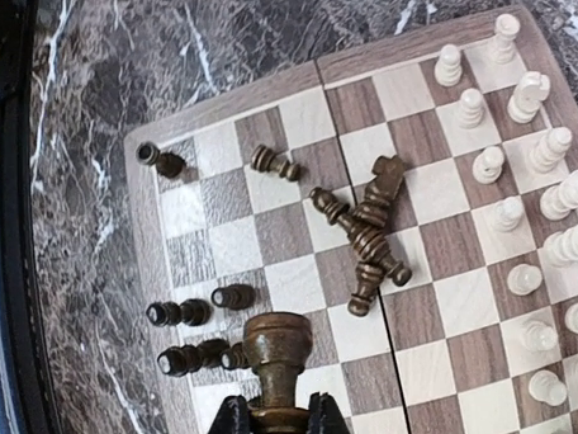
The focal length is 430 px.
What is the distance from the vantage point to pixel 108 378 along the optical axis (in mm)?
287

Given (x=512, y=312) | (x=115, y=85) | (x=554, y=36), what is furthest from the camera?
(x=115, y=85)

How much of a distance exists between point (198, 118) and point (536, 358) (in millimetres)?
246

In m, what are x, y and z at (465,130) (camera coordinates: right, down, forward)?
(0.099, -0.047, 0.225)

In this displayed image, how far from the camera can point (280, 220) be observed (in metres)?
0.245

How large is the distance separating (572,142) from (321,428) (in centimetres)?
21.6

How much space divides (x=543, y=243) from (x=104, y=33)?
38.0cm

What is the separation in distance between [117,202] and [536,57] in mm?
303

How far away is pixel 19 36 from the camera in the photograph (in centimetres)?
37.5

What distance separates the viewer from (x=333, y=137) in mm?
244

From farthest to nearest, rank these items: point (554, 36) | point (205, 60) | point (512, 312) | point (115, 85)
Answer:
point (115, 85), point (205, 60), point (554, 36), point (512, 312)

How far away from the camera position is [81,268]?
308mm

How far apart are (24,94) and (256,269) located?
311 mm

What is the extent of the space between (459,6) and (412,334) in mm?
218

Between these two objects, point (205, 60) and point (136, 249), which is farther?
point (205, 60)

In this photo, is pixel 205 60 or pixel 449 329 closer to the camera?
pixel 449 329

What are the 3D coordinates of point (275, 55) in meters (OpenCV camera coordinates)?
(-0.009, -0.114, 0.294)

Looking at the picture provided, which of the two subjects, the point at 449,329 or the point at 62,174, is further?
the point at 62,174

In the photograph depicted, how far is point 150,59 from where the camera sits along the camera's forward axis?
1.065 ft

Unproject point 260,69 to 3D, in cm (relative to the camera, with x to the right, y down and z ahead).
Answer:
(-2.0, -10.4, 29.5)

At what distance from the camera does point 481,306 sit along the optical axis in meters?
0.208

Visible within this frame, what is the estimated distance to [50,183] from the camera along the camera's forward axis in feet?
1.092

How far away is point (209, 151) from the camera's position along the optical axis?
26.5 cm
